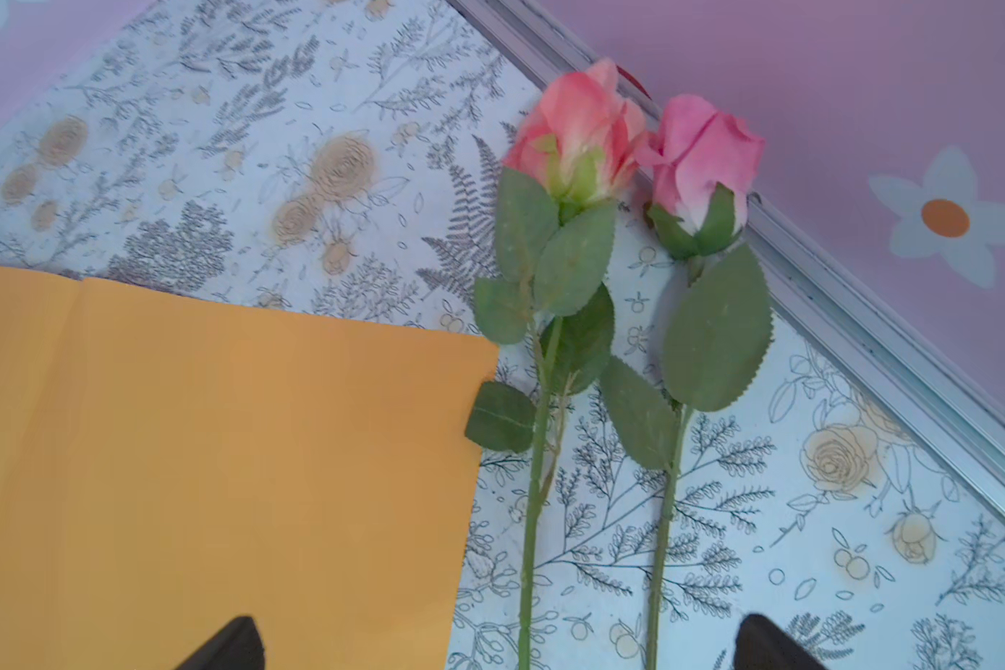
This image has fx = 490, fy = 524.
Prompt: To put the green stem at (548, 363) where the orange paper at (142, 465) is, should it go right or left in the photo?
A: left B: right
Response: A

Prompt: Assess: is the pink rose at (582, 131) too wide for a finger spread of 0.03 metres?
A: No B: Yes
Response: B

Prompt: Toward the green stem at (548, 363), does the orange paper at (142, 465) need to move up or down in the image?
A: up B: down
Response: A

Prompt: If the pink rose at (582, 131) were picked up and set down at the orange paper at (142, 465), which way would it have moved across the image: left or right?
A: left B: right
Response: A

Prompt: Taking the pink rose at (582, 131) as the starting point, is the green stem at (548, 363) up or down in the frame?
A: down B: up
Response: A

